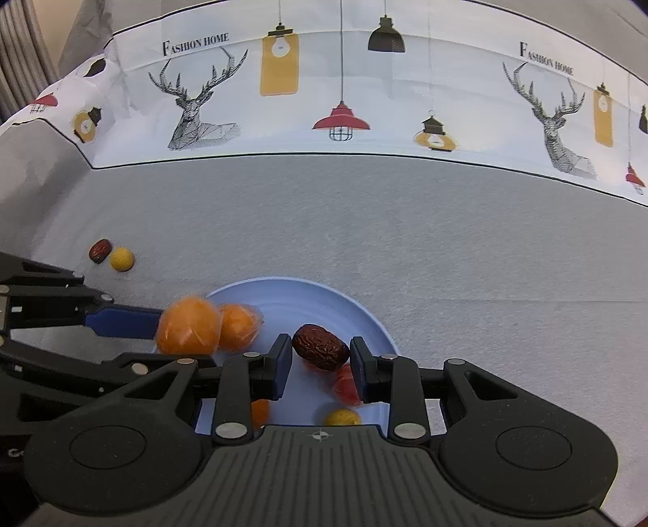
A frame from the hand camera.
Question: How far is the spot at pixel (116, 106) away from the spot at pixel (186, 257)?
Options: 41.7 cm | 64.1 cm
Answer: 41.7 cm

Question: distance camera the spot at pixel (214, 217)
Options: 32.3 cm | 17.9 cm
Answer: 32.3 cm

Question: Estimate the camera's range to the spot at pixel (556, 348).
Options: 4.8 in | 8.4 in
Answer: 8.4 in

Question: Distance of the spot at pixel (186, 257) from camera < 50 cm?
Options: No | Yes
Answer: Yes

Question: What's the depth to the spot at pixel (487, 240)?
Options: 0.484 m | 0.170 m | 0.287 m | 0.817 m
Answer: 0.287 m

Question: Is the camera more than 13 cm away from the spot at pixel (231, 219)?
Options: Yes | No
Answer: Yes

